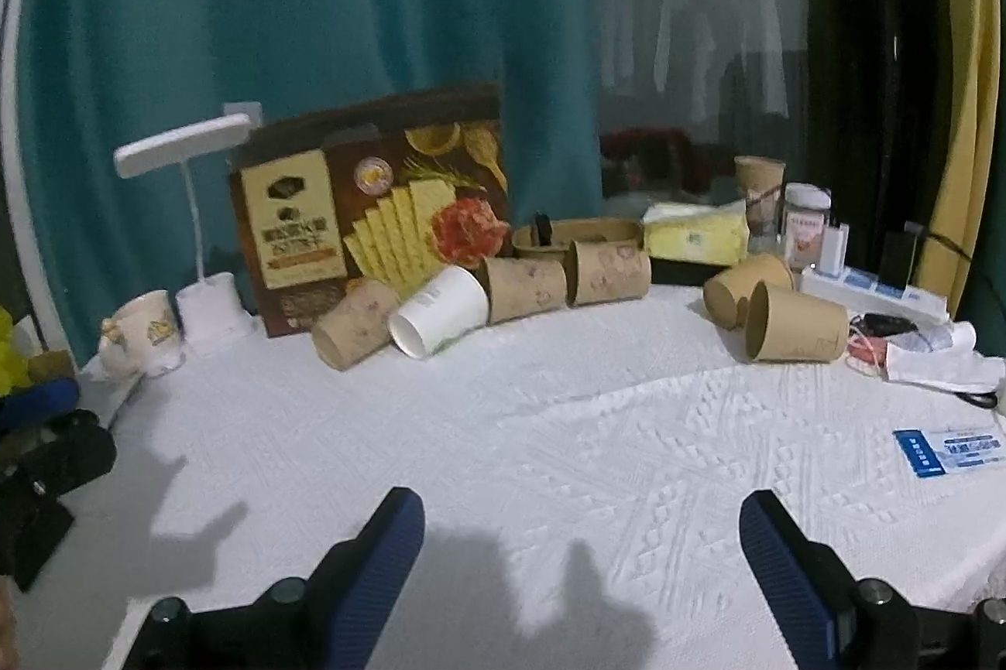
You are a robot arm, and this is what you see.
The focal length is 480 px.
Query: How wide should I open the fingers to get around the white paper cup @ 453,303? Use cm.
Result: Approx. 6.4 cm.
Query: Can you tell how far the white paper cup @ 453,303 is from the camera? Use cm.
Result: Approx. 48.1 cm.
Query: The white paper cup @ 453,303 — real length? Use cm.
Result: Approx. 11.0 cm.
